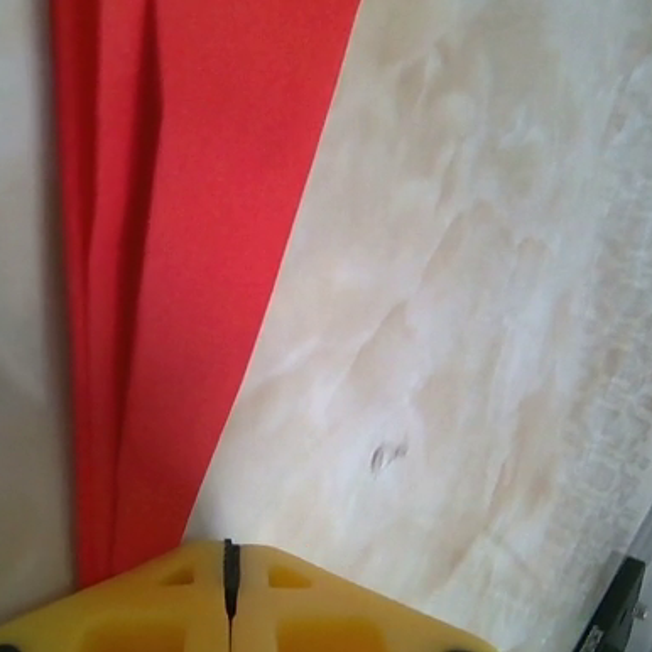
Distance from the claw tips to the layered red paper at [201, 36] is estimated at 70 millimeters.
